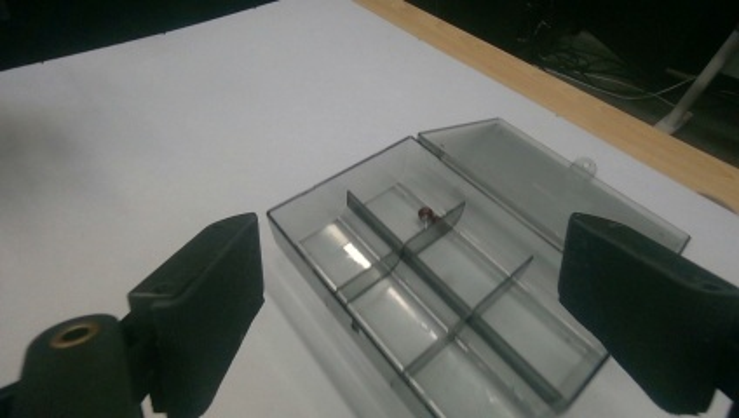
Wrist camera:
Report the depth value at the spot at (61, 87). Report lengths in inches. 15.2 inches
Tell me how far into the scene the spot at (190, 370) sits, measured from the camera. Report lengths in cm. 6.4 centimetres
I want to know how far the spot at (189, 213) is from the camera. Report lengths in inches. 11.4 inches
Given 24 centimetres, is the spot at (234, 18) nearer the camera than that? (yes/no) no
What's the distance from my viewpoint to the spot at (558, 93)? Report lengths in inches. 17.2 inches
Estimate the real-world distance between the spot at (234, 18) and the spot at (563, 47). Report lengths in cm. 194.2 centimetres
